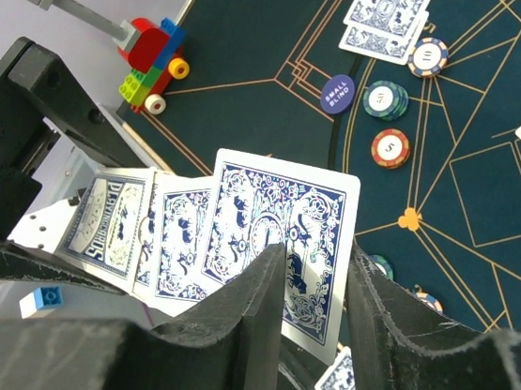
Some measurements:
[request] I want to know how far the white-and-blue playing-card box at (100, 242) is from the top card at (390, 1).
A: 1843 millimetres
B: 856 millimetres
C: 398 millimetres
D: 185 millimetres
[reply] C
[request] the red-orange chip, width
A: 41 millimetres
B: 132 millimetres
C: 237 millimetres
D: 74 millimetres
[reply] A
